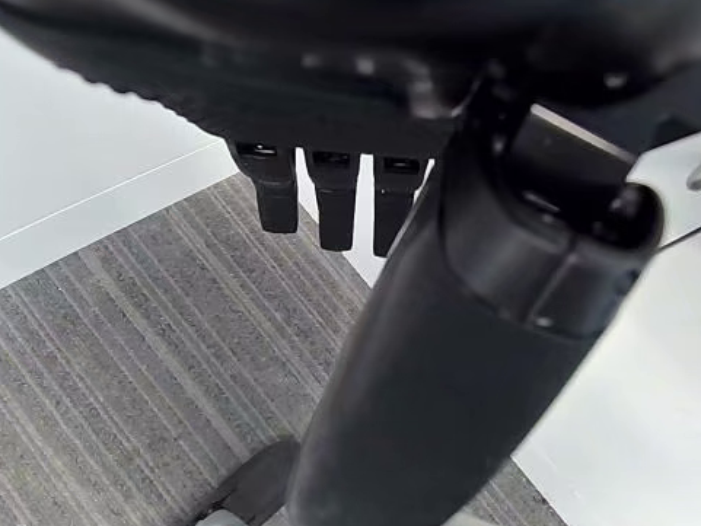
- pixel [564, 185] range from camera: 0.050 metres
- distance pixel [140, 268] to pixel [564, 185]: 0.699 metres
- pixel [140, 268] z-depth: 0.674 metres
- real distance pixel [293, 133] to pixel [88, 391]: 0.643 metres
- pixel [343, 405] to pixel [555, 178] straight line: 0.046 metres
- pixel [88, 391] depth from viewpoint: 0.609 metres
